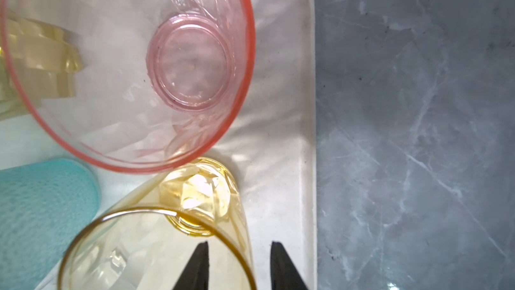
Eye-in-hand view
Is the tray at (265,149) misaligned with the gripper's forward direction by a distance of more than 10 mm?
Yep
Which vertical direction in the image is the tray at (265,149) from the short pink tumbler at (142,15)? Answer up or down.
Down
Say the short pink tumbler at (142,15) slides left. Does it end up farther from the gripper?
Yep
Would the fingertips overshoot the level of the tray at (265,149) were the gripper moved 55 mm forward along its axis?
Nope
